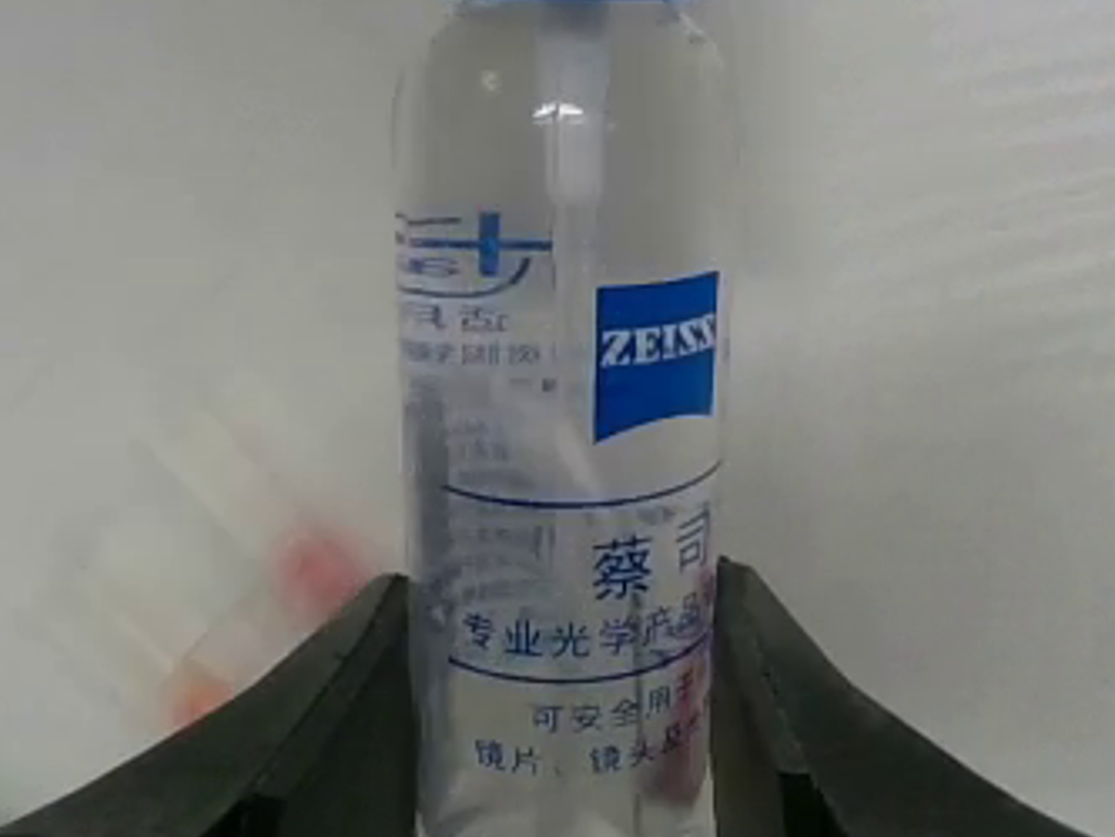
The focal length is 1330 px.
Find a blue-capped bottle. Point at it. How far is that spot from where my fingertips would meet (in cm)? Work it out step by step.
Where the fingertips would meet: pixel (569, 599), depth: about 14.9 cm
Blue-capped bottle: pixel (567, 135), depth: about 11.1 cm
Ahead = object depth - fingertip depth = 11.1 - 14.9 = -3.8 cm
Right of the fingertips: about 0.1 cm
Down from the fingertips: about -4.4 cm
Straight-line distance = sqrt(ahead^2 + right^2 + down^2) = sqrt((-3.8)^2 + 0.1^2 + (-4.4)^2) = 5.8 cm
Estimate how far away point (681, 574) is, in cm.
12.7
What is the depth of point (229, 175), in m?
0.197
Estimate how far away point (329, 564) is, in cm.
20.6
